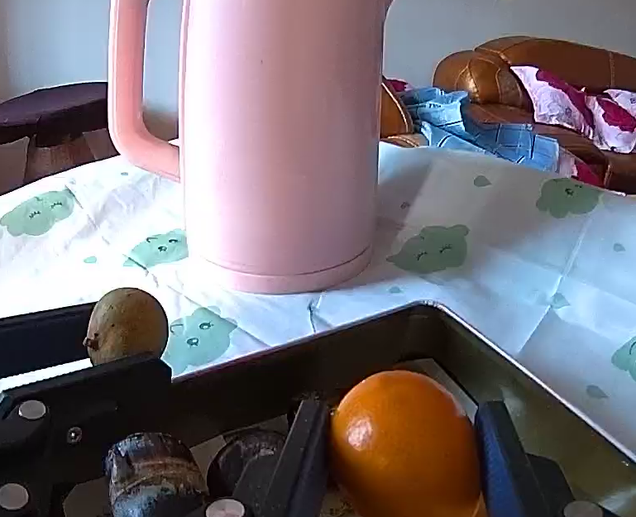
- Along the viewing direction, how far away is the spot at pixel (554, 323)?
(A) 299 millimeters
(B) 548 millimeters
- A
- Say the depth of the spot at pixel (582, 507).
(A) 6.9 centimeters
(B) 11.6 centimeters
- A
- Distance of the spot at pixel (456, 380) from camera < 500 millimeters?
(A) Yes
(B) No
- A
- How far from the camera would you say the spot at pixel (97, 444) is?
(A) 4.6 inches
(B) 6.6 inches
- A
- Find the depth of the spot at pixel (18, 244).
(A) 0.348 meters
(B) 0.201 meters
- A
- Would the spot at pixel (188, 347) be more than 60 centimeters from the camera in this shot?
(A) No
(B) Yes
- A
